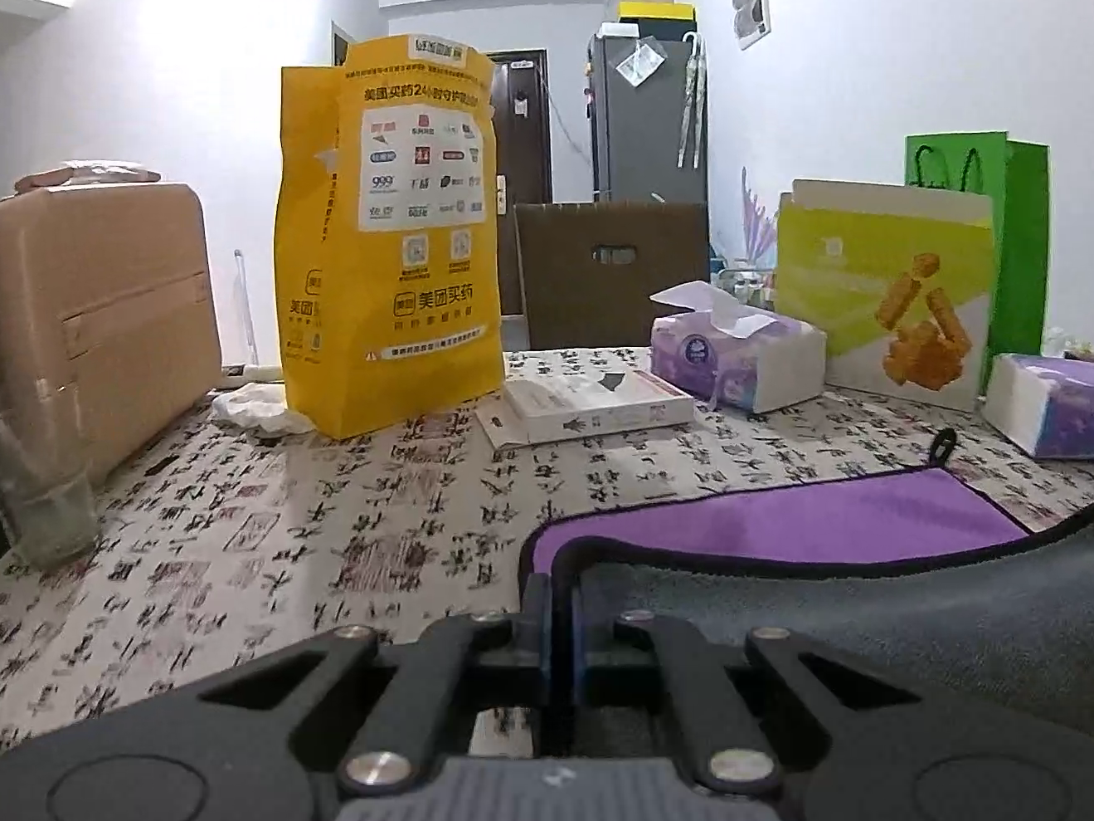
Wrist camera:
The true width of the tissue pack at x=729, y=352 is 84 millimetres.
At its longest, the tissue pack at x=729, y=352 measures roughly 160 millimetres.
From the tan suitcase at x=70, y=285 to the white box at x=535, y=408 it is 362 millimetres.
